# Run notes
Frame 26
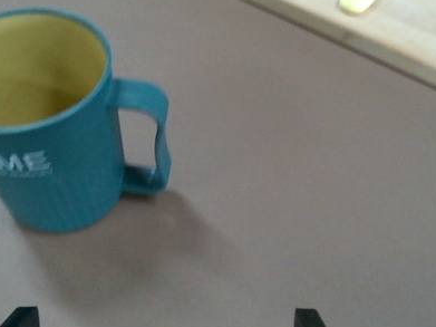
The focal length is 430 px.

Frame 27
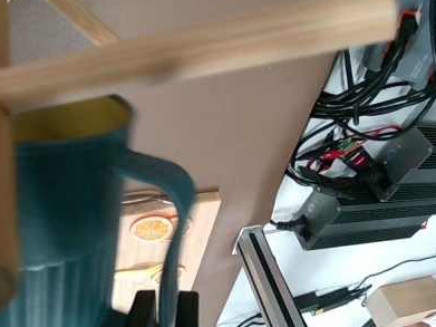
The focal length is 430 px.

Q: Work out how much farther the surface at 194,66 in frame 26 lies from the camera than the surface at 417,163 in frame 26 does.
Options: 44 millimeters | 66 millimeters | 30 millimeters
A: 44 millimeters
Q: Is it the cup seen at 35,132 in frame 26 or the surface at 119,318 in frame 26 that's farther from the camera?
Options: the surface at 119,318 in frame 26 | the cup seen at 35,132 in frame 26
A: the surface at 119,318 in frame 26
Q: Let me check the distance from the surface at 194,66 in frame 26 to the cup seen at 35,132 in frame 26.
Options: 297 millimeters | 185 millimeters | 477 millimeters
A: 185 millimeters
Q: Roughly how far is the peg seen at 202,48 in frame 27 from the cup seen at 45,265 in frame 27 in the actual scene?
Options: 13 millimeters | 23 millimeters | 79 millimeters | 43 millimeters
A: 79 millimeters
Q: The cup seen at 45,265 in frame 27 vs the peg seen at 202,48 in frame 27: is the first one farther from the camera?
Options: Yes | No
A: Yes
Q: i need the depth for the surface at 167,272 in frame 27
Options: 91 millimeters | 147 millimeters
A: 147 millimeters
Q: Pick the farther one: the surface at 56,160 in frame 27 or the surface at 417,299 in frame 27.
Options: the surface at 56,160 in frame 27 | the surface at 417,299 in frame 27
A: the surface at 417,299 in frame 27
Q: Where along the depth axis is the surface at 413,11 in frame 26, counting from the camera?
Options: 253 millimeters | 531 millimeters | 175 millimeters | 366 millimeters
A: 366 millimeters
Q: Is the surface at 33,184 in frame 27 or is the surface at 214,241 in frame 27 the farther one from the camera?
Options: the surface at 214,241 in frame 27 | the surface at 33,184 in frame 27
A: the surface at 214,241 in frame 27
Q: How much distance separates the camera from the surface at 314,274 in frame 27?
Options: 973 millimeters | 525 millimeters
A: 973 millimeters
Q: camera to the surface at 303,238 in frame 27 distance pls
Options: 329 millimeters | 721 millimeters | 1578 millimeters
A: 721 millimeters
